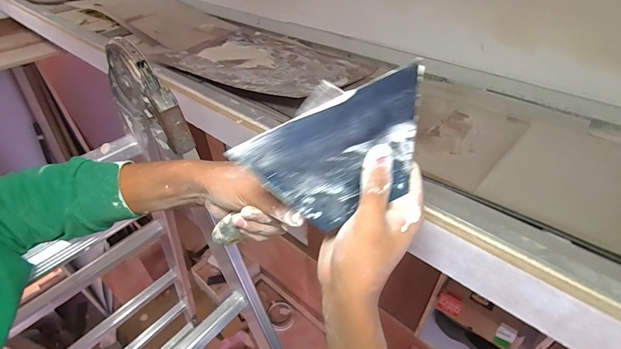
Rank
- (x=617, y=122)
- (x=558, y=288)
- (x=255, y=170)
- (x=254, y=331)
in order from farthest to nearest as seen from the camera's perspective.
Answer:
(x=254, y=331)
(x=617, y=122)
(x=558, y=288)
(x=255, y=170)

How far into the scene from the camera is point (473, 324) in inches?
43.59

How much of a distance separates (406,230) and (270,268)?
7.080ft

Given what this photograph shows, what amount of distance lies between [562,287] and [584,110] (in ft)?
1.591

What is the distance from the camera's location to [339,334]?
279mm

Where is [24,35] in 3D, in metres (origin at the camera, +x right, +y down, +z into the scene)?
(-1.286, -0.624, 1.443)

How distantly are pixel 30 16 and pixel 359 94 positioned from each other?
139.8 centimetres

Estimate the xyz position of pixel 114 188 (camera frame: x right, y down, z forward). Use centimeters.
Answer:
(-19.9, 1.4, 32.6)

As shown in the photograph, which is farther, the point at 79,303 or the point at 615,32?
the point at 79,303

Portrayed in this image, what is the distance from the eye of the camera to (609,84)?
0.625 m

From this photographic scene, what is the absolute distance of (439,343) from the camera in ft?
4.587

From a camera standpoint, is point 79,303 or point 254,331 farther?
point 79,303

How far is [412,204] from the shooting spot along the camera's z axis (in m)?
0.265

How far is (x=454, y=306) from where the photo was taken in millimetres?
1121

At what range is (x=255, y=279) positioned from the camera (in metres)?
2.301

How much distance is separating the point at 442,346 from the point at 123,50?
1565 mm

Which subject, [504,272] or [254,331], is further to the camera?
[254,331]

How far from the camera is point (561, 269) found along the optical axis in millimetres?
361

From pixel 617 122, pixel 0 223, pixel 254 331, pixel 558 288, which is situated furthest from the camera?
pixel 254 331

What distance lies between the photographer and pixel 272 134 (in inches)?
8.88

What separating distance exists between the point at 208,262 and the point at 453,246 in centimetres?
207.7

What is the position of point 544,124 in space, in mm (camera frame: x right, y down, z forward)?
(447, -95, 614)

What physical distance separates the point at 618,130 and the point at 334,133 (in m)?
0.690
